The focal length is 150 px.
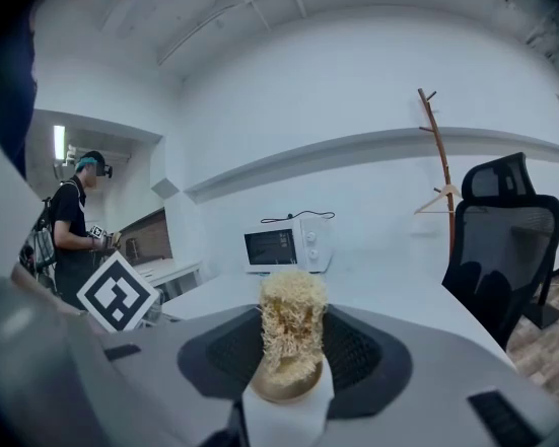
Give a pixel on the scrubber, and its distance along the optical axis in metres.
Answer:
(291,316), 0.090 metres

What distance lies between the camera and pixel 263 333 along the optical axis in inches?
3.51

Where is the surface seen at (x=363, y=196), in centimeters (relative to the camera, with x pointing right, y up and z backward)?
(56.9, 19.1, -94.4)

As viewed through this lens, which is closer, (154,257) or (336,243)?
(336,243)

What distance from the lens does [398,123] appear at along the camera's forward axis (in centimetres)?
69.1

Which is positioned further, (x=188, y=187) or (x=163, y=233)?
(x=163, y=233)

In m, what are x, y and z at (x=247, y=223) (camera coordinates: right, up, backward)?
(-0.288, 0.001, -1.352)

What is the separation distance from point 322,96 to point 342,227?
94.6 cm

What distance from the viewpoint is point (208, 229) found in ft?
5.14

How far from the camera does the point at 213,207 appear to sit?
1516 millimetres

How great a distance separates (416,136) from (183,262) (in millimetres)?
2212

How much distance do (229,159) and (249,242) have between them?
829 millimetres

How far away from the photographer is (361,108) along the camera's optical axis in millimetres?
778

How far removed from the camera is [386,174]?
86.9 cm

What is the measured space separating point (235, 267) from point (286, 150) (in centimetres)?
113.0

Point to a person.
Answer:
[66,225]

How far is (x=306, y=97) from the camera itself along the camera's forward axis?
923 millimetres

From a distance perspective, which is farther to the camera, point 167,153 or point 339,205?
point 167,153

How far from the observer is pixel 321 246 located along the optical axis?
613 mm
